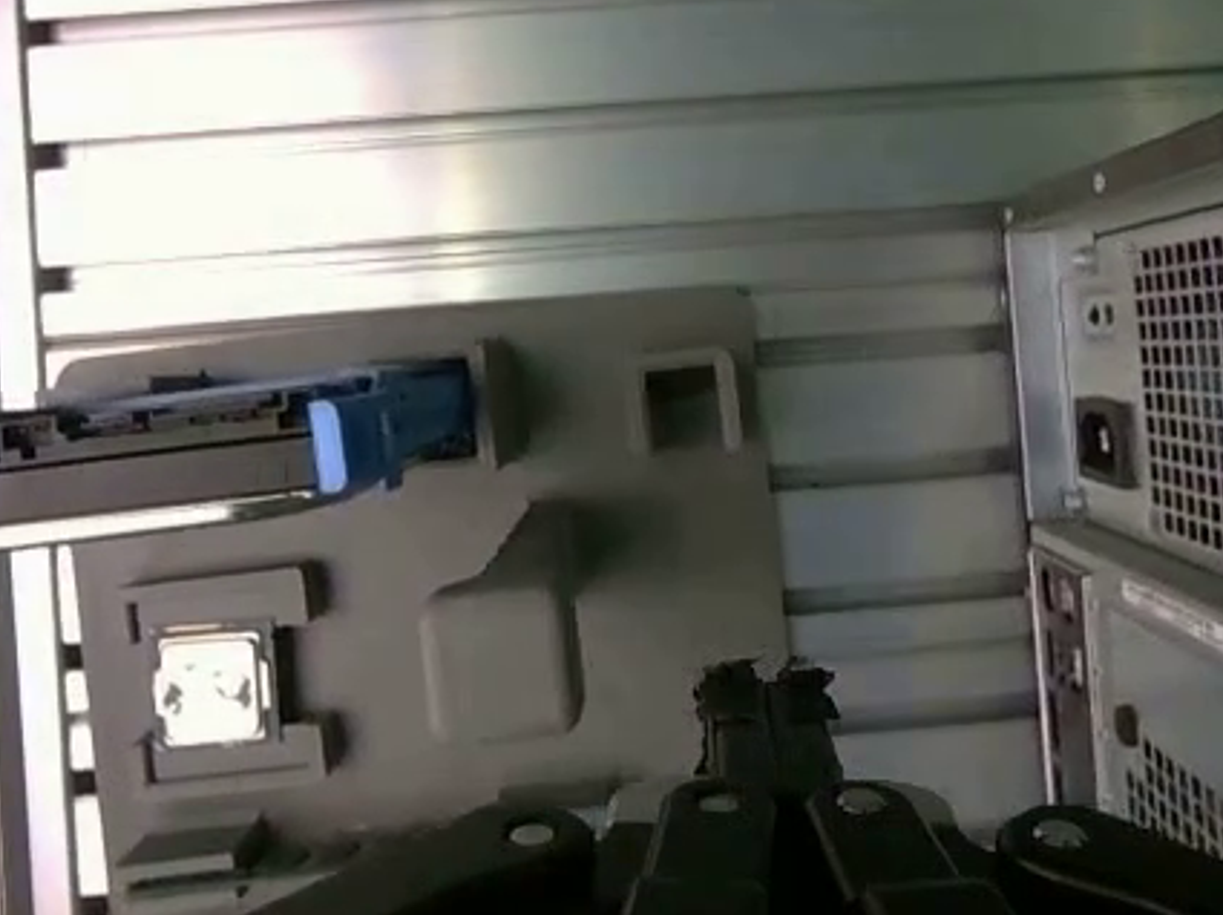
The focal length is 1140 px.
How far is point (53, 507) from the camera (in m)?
0.205
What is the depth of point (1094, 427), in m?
0.327
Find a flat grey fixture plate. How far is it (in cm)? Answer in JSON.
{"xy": [599, 562], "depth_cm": 35.4}
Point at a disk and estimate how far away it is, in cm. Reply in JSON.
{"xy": [168, 444], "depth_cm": 20.6}
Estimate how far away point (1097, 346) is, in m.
0.326
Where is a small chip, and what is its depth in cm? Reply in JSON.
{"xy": [211, 683], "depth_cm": 33.5}
